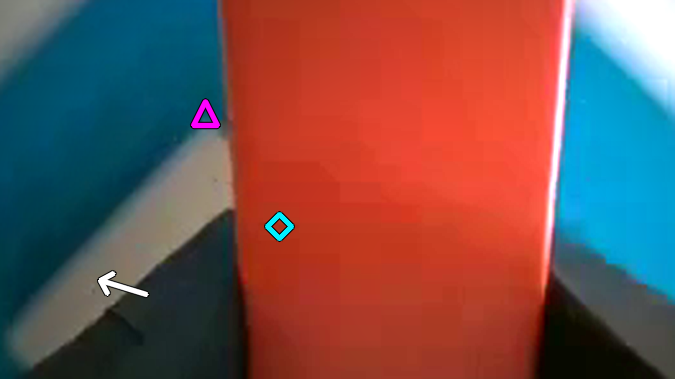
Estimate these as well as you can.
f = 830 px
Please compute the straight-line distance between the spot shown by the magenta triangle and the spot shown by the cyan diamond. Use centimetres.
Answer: Looks like 11.7 cm.
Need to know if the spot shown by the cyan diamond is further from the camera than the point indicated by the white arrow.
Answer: No.
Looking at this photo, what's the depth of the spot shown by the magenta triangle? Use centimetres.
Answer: It's 19.2 cm away.
